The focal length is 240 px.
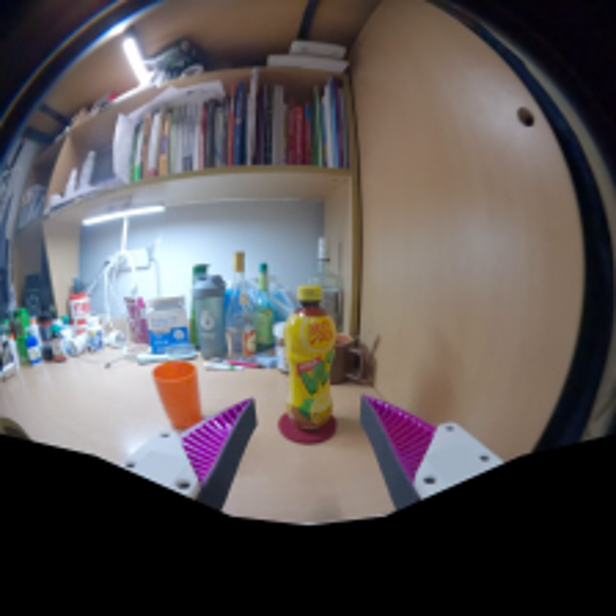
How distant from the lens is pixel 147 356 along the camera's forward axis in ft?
1.734

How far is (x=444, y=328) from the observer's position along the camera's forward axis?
276mm

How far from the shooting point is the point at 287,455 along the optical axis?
28.4 cm

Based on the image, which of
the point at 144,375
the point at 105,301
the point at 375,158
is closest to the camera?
the point at 375,158

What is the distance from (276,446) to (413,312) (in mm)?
286

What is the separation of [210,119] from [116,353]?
0.732 meters

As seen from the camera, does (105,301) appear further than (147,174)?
Yes

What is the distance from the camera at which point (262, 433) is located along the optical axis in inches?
12.92

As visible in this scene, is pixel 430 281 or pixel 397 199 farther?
pixel 397 199

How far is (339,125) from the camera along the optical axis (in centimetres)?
46.4

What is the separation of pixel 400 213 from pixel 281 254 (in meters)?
0.576

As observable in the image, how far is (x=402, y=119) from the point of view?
0.952 feet

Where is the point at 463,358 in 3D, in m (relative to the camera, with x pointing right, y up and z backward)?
(0.184, -0.062, -0.239)

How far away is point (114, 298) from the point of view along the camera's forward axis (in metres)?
0.744

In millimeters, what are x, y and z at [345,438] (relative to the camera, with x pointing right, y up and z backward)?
(54, -199, -321)

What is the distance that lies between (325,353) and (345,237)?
1.148 feet

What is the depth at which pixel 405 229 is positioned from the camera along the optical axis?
350 millimetres

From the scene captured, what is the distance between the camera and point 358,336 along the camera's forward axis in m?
0.564

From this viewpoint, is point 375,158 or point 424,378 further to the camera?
point 375,158

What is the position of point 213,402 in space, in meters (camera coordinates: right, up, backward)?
(-0.180, -0.180, -0.398)

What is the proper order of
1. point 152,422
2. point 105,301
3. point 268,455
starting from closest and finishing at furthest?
point 268,455, point 152,422, point 105,301

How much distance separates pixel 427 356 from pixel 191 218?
871mm

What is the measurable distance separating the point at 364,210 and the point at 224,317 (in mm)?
433
